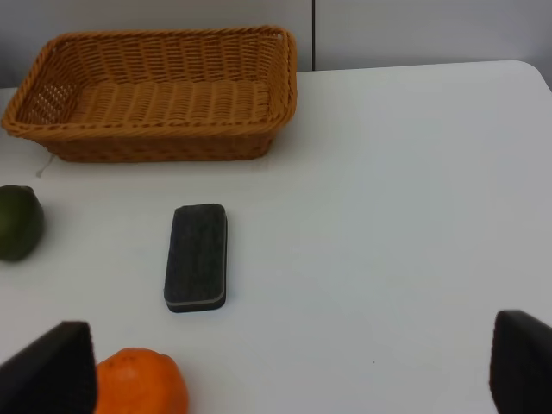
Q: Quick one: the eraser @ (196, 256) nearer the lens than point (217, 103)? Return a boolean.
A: True
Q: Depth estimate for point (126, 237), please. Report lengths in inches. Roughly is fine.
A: About 19 inches
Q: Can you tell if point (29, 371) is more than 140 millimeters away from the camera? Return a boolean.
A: False
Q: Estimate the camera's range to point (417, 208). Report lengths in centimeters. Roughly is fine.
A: About 50 centimeters
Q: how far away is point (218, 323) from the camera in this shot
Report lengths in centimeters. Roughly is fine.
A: About 43 centimeters
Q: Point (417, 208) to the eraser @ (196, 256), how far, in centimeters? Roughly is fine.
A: About 21 centimeters
